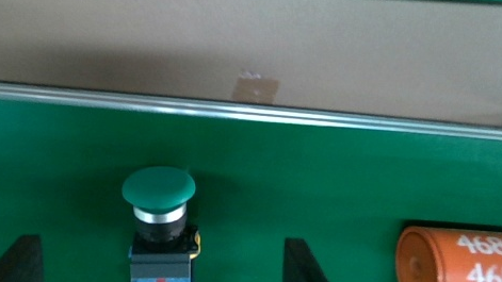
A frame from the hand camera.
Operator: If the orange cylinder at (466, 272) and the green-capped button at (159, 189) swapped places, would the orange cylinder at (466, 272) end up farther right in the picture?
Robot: no
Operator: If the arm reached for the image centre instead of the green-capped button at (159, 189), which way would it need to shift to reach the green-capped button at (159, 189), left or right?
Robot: left
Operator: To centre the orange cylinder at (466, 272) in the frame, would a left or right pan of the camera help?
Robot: right
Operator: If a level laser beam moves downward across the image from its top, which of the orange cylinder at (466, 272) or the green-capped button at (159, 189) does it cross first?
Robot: the green-capped button
